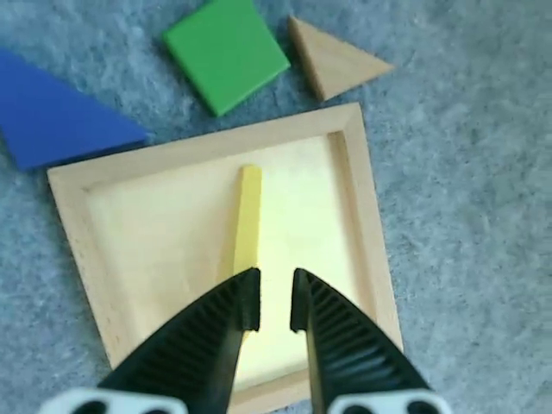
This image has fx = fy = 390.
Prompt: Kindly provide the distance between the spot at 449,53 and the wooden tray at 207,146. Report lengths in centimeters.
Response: 11.5 centimeters

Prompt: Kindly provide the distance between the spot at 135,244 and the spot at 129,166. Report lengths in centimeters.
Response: 3.1 centimeters

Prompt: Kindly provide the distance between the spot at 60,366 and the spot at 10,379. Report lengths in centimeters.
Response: 1.9 centimeters

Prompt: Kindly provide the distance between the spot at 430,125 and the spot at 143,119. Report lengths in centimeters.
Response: 12.3 centimeters

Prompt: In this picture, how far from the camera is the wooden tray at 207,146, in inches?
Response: 5.8 inches

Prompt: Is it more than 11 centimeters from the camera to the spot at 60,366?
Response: Yes

